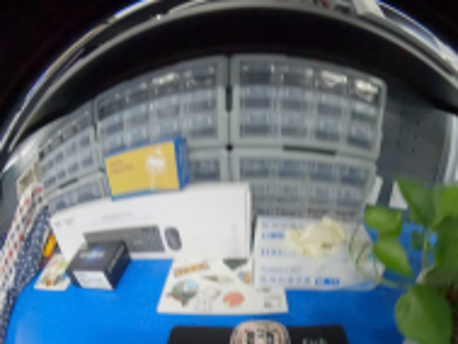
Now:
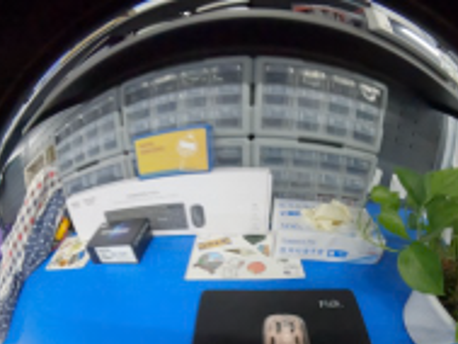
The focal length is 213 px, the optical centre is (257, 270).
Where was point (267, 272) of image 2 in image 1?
[245, 304]
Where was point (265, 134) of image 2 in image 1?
[244, 144]
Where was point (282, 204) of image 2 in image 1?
[265, 224]
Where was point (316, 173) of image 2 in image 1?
[304, 186]
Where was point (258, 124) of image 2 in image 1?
[236, 133]
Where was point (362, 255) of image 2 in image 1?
[357, 281]
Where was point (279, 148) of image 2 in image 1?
[262, 159]
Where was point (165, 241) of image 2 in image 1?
[142, 265]
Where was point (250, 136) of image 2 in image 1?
[228, 147]
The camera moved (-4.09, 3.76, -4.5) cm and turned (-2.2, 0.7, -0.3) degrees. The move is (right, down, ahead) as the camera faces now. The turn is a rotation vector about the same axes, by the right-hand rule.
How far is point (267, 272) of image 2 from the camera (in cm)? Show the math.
Match in image 1: (245, 304)
Lens distortion: small
With the camera's turn undone = (245, 304) rotated by (2.2, -0.7, 0.3) degrees = (242, 296)
Disparity in x = 242 - 267 = -25 px
Pixels from centre = 242 - 257 = -15 px
Depth = (focal length * move right - pixels from centre * move ahead) / disparity = (213 * (-4.09) - (-15) * (-4.5)) / (-25) = (-871.17 - 67.5) / (-25) = -938.67 / (-25) = 37.5 cm
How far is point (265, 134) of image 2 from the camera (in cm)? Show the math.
Match in image 1: (244, 144)
Lens distortion: too large to triangulate
Estimated depth ~ 35.8 cm
